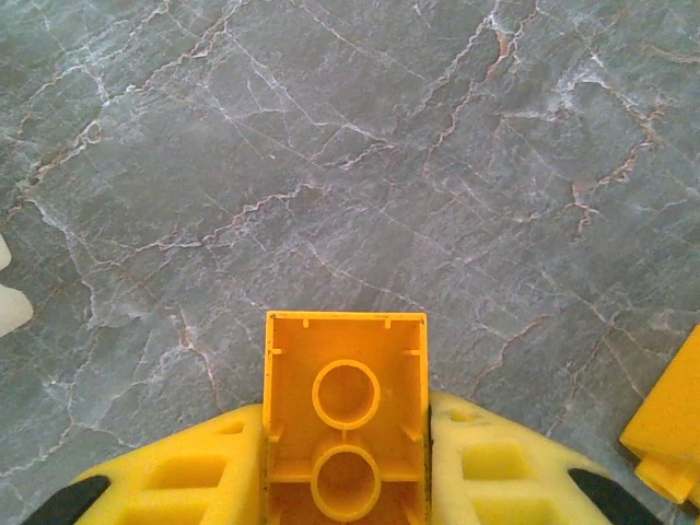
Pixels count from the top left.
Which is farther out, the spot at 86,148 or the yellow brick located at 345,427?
spot at 86,148
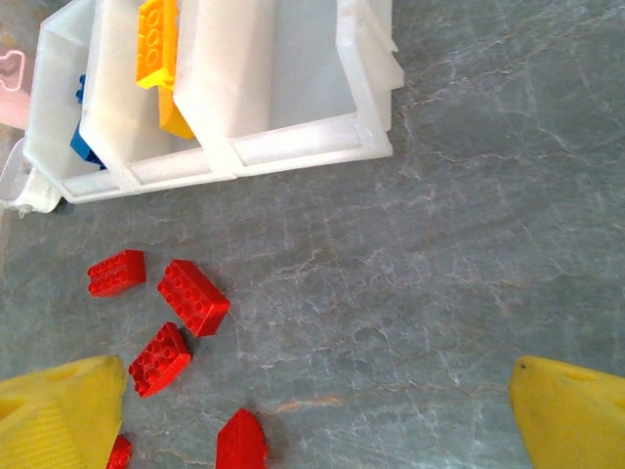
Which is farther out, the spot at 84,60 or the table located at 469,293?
spot at 84,60
